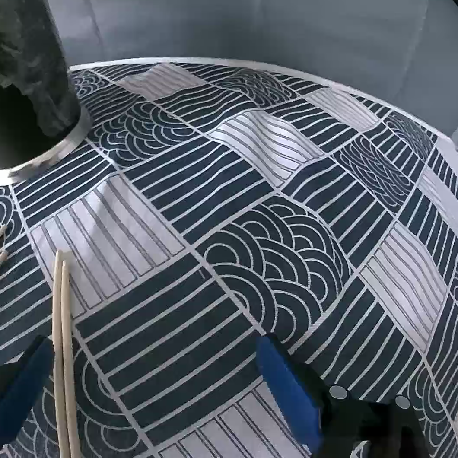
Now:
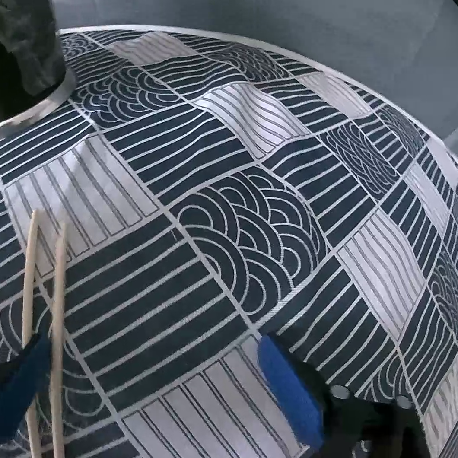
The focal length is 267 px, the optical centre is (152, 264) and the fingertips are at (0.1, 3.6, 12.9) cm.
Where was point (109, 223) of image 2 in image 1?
[137, 263]
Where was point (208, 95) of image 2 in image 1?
[222, 126]
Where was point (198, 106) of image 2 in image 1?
[213, 138]
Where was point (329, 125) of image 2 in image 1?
[341, 142]
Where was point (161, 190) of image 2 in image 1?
[186, 228]
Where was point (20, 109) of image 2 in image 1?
[39, 151]
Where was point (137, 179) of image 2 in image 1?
[161, 218]
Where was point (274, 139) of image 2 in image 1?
[290, 164]
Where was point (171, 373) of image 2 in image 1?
[207, 406]
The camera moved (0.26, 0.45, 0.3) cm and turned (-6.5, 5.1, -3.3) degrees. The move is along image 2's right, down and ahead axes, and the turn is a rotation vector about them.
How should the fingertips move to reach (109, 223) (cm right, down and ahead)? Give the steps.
Same point in image 1: (137, 263)
Lens distortion: small
With the camera's turn undone = (137, 263) rotated by (6.5, -5.1, 3.3) degrees = (114, 231)
Parallax in y = 231 - 223 = 8 px, too small to triangulate
Depth ~ 13.8 cm
Right of the camera = (x - centre x) * depth / focal length = (109 - 152) * 13.8 / 267 = -2.2 cm
Down from the camera = (y - centre y) * depth / focal length = (223 - 264) * 13.8 / 267 = -2.1 cm
From the fingertips = (right, down, depth) - fingertips = (-2.2, -2.1, 13.8) - (0.1, 3.6, 12.9) = (-2.3, -5.7, 0.9) cm
Between the fingers? no
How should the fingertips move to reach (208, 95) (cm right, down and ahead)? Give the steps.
Same point in image 1: (222, 126)
Lens distortion: too large to triangulate
Depth ~ 17.6 cm
Right of the camera ~ 4.4 cm
Down from the camera ~ -13.3 cm
From the fingertips = (right, down, depth) - fingertips = (4.4, -13.3, 17.6) - (0.1, 3.6, 12.9) = (4.3, -16.9, 4.7) cm
Between the fingers? no
